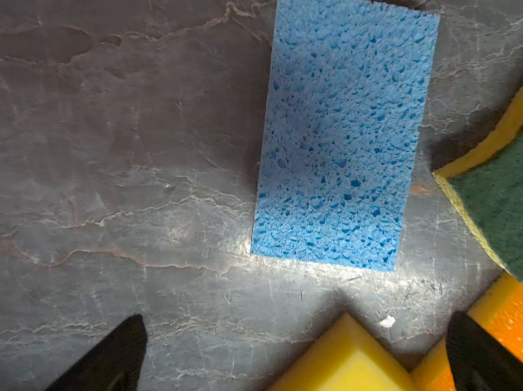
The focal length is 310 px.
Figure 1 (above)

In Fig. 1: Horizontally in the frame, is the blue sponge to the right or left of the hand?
right
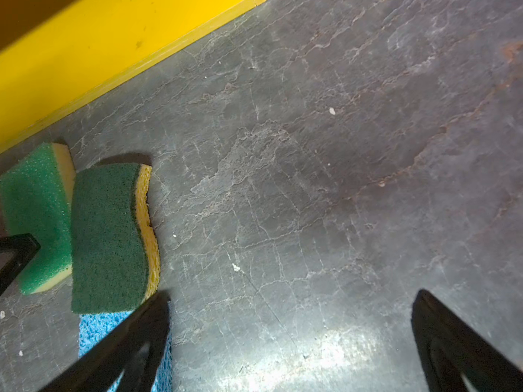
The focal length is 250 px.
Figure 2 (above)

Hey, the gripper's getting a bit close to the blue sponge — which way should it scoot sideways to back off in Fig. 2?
right
